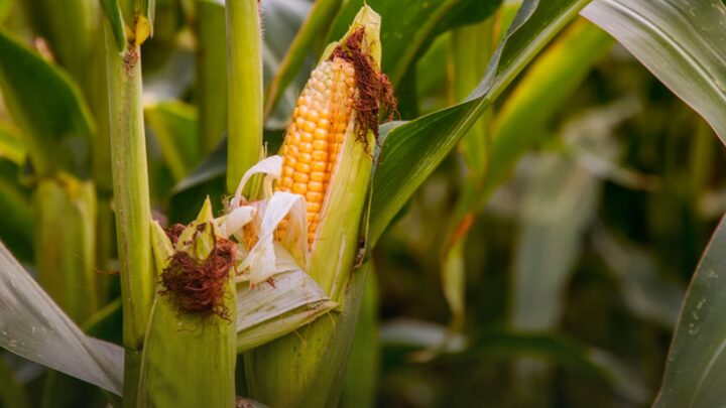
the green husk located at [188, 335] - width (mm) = 50
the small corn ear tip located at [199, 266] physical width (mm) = 39
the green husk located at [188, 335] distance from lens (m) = 0.69
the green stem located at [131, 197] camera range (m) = 0.71
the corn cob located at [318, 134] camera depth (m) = 0.74
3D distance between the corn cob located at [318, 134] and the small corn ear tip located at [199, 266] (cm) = 12
